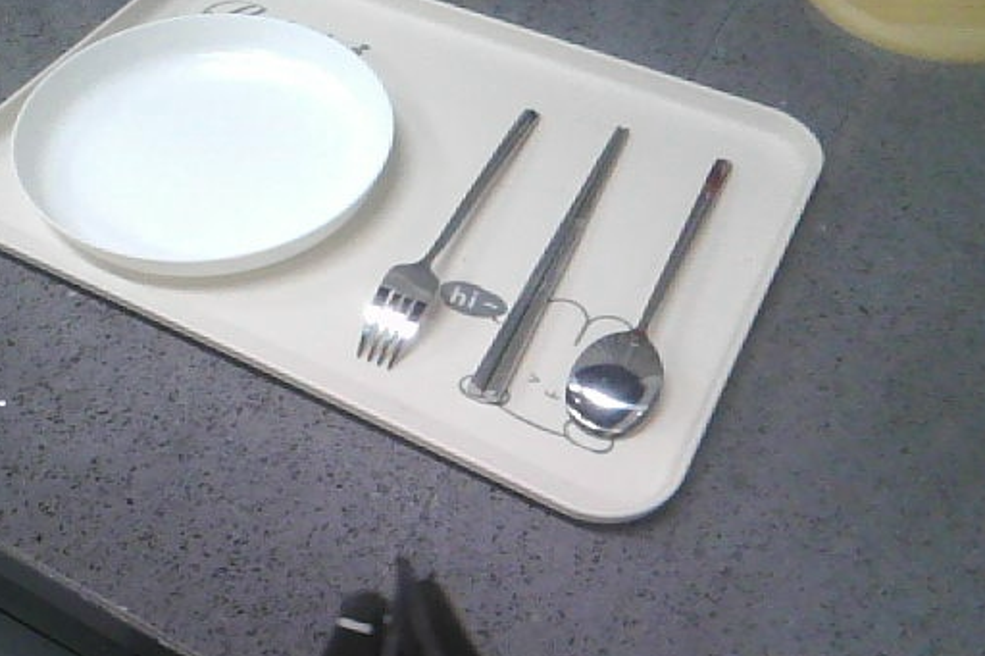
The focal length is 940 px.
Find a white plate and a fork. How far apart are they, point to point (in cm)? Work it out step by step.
White plate: pixel (193, 145), depth ≈ 47.9 cm
Fork: pixel (408, 289), depth ≈ 41.0 cm
Difference across the image ≈ 13.4 cm
Depth difference = 47.9 − 41.0 = 6.9 cm
Total distance = √(difference across the image² + depth difference²) = √(13.4² + 6.9²) = 15.1 cm
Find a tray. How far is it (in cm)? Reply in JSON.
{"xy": [458, 72], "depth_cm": 51.9}
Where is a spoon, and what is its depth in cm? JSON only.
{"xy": [612, 389], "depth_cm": 38.9}
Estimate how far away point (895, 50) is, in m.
0.537
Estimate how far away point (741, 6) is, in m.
0.561
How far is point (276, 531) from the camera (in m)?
0.360
